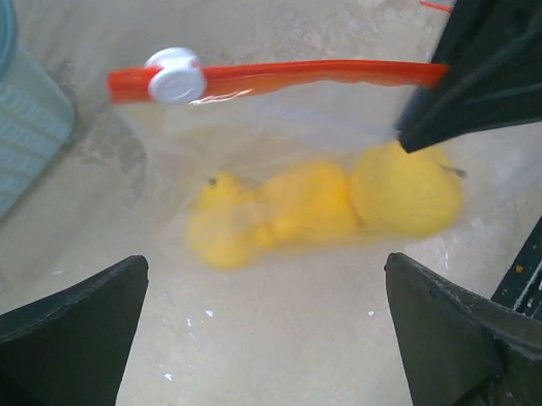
[request] how much to nudge the hand left or right for the teal basket at (11, 117)
No need to be exact.
[reply] From here, 21 cm to the left.
[request] What is the depth gap between the gripper fingertips and the teal basket at (11, 117), along the approach direction only? No need to be exact.
[reply] 18 cm.
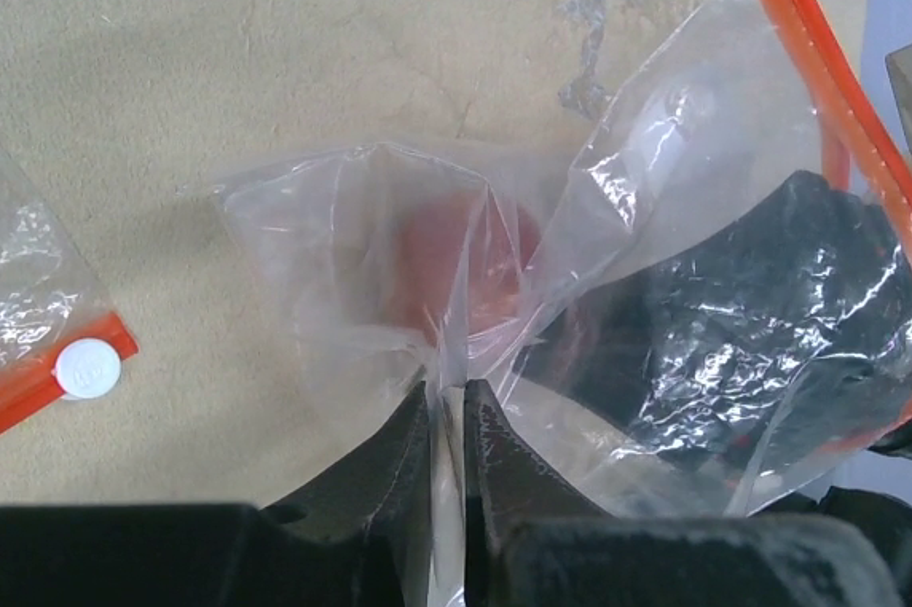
[request] how much to nudge the hand left or right for the orange zip strip at (8, 397)
No need to be exact.
[reply] From here, 11 cm to the left.
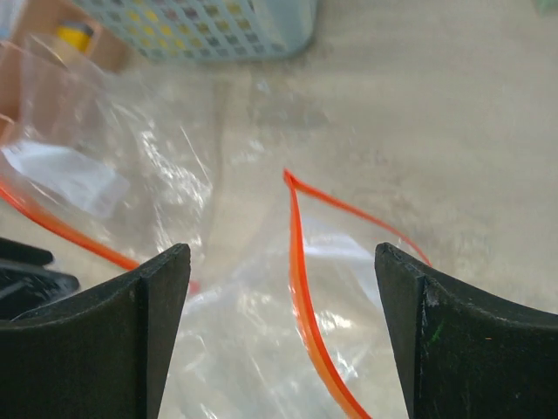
[request] how much to nudge the hand left or right for the white label at (90, 185)
No need to be exact.
[reply] From here, 20 cm to the left.
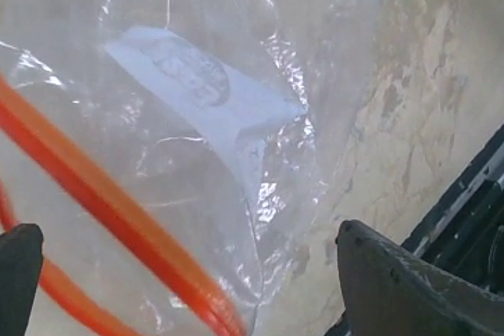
[request] how much to nudge the hand left or right for the bag at (157, 110)
No need to be exact.
[reply] From here, 2 cm to the left.
